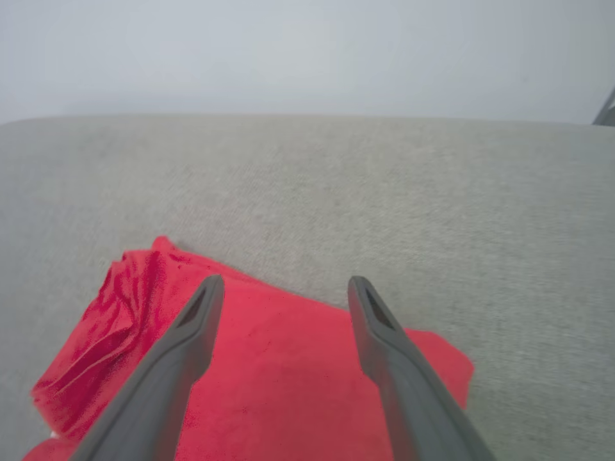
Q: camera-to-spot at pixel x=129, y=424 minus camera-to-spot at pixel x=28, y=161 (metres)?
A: -0.327
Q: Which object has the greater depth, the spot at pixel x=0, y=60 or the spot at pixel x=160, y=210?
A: spot at pixel x=0, y=60
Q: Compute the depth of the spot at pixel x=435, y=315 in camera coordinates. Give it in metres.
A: 0.195
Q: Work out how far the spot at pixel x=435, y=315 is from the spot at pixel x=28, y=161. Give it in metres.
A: 0.509
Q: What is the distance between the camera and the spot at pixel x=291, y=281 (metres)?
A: 0.218
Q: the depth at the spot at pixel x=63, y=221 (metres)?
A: 0.290
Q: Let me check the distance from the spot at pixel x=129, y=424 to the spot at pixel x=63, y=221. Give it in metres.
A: 0.316
